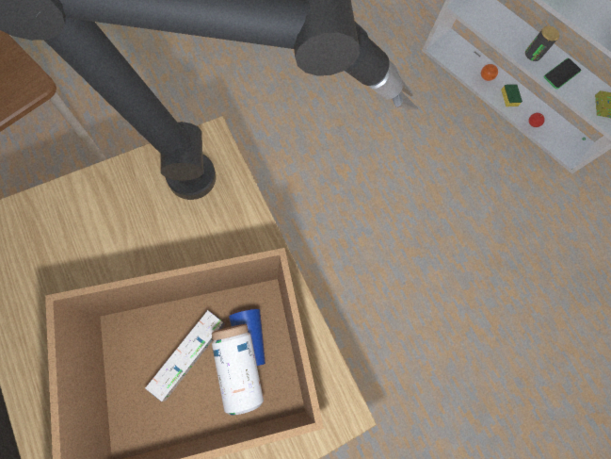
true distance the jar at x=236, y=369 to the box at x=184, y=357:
5 in.
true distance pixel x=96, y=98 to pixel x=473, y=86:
62 in.
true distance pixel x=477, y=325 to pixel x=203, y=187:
45 in.
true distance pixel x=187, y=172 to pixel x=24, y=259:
16 in.
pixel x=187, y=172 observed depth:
36 in.
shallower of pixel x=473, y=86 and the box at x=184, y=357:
The box at x=184, y=357.
